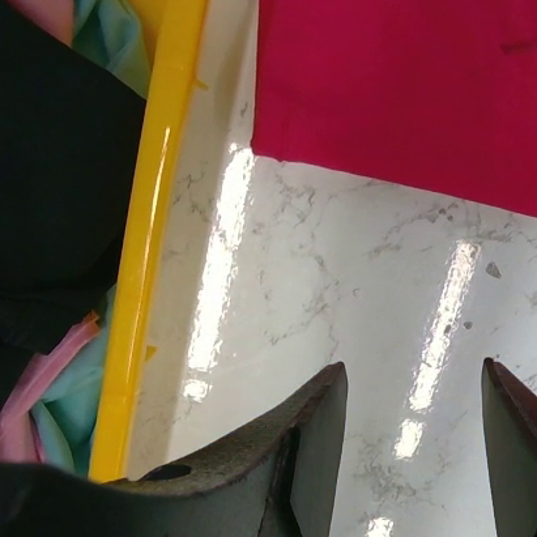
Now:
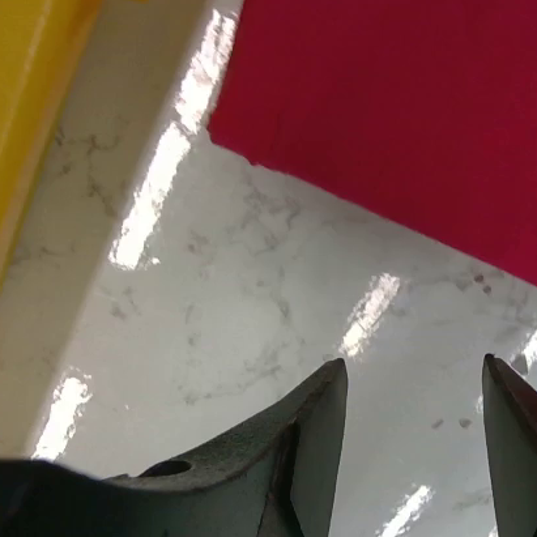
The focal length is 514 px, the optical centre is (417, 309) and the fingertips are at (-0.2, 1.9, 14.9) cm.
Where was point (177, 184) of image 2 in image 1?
[239, 192]
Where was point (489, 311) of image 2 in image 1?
[456, 233]
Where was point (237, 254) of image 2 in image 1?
[282, 229]
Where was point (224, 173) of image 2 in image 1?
[265, 178]
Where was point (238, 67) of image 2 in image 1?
[262, 93]
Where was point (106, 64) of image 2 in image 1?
[192, 130]
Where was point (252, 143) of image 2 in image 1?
[279, 146]
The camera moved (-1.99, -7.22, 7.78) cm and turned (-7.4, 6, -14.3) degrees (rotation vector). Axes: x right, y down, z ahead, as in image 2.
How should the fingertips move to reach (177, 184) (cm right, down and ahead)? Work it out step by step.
In image 1: (239, 192)
Lens distortion: small
With the camera's turn undone = (239, 192) rotated by (7.4, -6, 14.3) degrees = (214, 62)
Parallax in y = 62 − 184 = -122 px
Pixels from centre = 62 − 309 = -247 px
Depth = (focal length × move down − pixels from centre × move ahead) / parallax = (514 × (-7.22) − (-247) × 7.78) / (-122) = (-3711.08 − (-1921.66)) / (-122) = -1789.42 / (-122) = 14.7 cm
Right of the camera = (x − centre x) × depth / focal length = (177 − 417) × 14.7 / 514 = -6.9 cm
Down from the camera = (y − centre y) × depth / focal length = (184 − 309) × 14.7 / 514 = -3.6 cm
From the fingertips = (right, down, depth) − fingertips = (-6.9, -3.6, 14.7) − (-0.2, 1.9, 14.9) = (-6.7, -5.5, -0.2) cm
Between the fingers? no
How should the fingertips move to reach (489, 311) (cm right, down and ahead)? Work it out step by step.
In image 1: (456, 233)
Lens distortion: small
With the camera's turn undone = (456, 233) rotated by (7.4, -6, 14.3) degrees = (429, 170)
Parallax in y = 170 − 311 = -141 px
Pixels from centre = 170 − 309 = -139 px
Depth = (focal length × move down − pixels from centre × move ahead) / parallax = (514 × (-7.22) − (-139) × 7.78) / (-141) = (-3711.08 − (-1081.42)) / (-141) = -2629.66 / (-141) = 18.7 cm
Right of the camera = (x − centre x) × depth / focal length = (489 − 417) × 18.7 / 514 = 2.6 cm
Down from the camera = (y − centre y) × depth / focal length = (311 − 309) × 18.7 / 514 = 0.1 cm
From the fingertips = (right, down, depth) − fingertips = (2.6, 0.1, 18.7) − (-0.2, 1.9, 14.9) = (2.8, -1.8, 3.8) cm
Between the fingers? no
